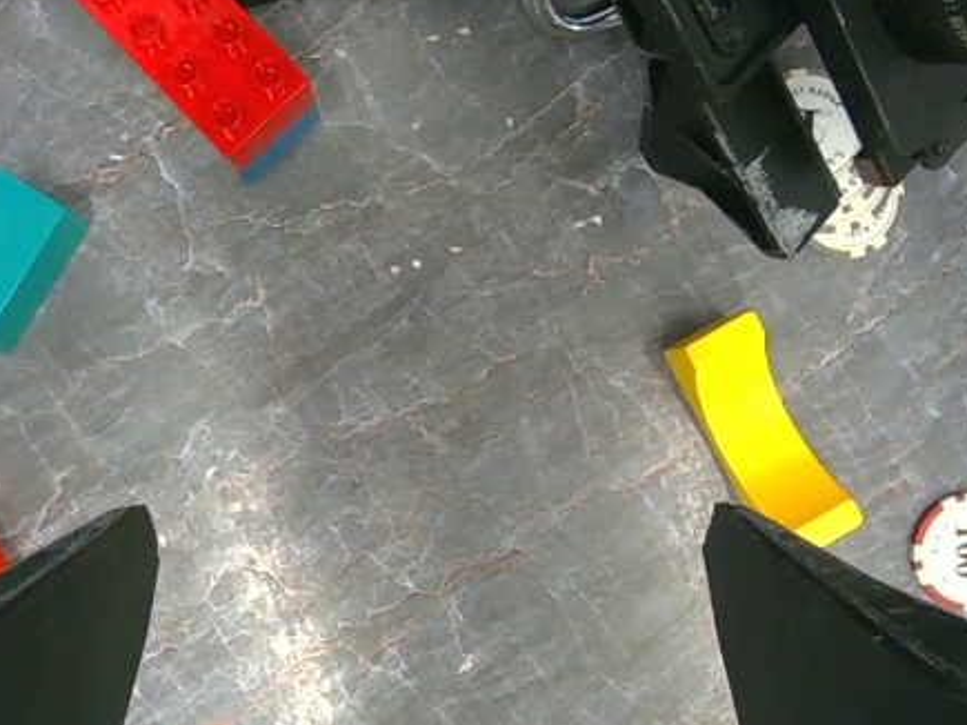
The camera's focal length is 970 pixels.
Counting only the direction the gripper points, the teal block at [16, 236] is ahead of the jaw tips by 14 centimeters.
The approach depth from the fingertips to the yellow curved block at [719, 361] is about 12 centimeters.
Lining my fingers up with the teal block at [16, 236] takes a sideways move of 12 centimeters to the left.
